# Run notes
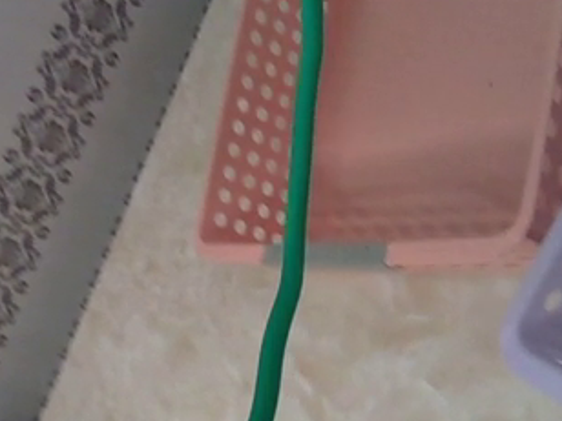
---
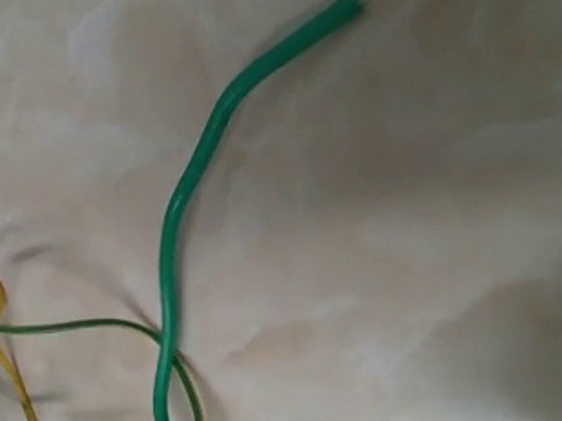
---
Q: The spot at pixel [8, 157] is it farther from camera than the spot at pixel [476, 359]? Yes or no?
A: Yes.
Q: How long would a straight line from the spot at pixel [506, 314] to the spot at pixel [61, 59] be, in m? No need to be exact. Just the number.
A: 0.09
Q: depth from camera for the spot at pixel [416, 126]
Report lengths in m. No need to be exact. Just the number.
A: 0.10
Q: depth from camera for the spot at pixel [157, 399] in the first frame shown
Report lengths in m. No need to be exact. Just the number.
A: 0.54
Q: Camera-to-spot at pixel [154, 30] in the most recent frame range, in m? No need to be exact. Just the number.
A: 0.12
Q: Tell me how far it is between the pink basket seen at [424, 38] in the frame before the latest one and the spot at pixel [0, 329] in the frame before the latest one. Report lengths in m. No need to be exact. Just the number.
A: 0.48
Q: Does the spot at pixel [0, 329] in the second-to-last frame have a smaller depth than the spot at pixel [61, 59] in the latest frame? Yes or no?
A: No.
